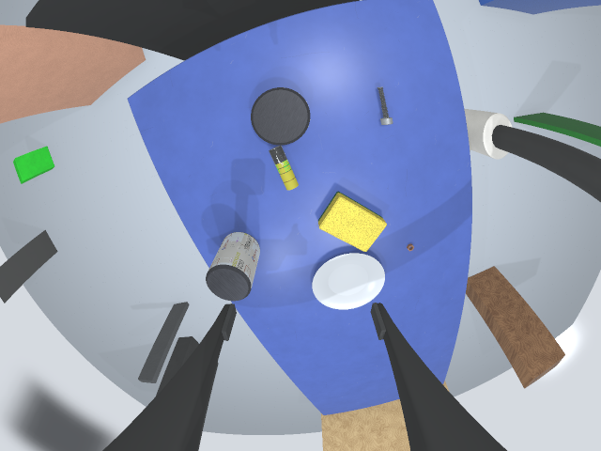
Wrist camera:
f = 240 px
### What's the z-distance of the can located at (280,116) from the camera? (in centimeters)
31.6 centimetres

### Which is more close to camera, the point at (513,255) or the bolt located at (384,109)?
the bolt located at (384,109)

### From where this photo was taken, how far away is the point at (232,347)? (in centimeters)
196.5 centimetres

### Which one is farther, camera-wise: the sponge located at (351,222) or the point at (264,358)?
the point at (264,358)

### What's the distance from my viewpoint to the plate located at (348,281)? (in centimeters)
48.8 centimetres

